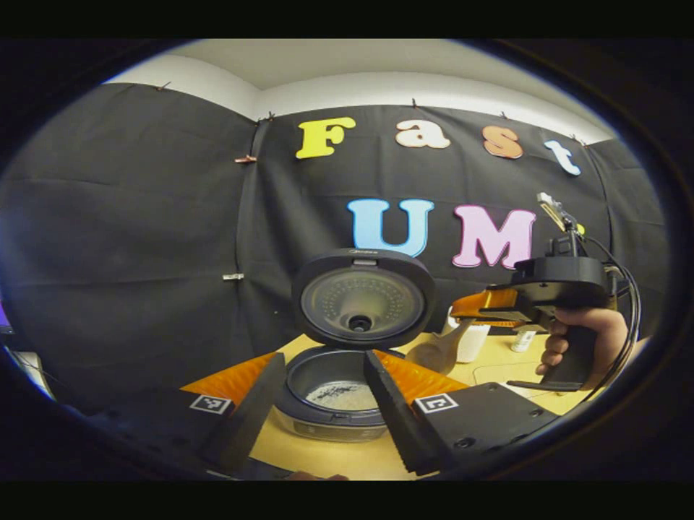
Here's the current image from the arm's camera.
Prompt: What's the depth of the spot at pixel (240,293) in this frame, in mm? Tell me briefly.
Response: The depth of the spot at pixel (240,293) is 1059 mm.

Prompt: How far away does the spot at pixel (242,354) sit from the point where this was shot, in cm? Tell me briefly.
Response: The depth of the spot at pixel (242,354) is 108.4 cm.

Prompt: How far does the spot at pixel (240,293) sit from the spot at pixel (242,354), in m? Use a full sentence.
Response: In the real scene, the spot at pixel (242,354) and the spot at pixel (240,293) are separated by 0.409 m, point to point.

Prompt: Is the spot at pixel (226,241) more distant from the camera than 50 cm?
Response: yes

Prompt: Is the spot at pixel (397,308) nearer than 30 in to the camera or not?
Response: yes

